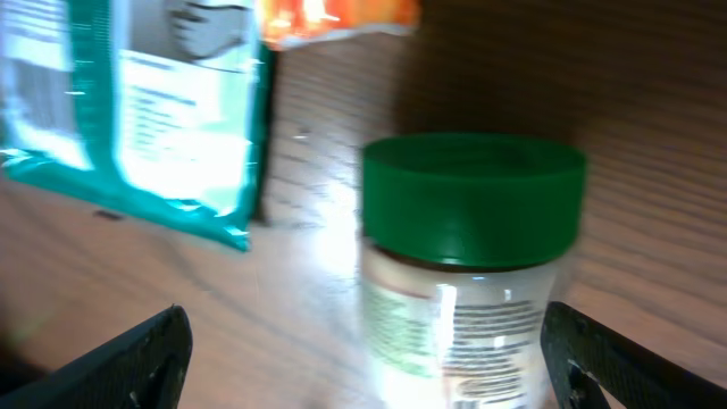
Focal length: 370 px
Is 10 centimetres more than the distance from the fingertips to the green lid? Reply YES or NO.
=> YES
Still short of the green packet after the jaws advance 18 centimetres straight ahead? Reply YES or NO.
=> NO
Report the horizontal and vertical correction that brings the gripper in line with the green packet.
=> left 9.2 centimetres, up 5.5 centimetres
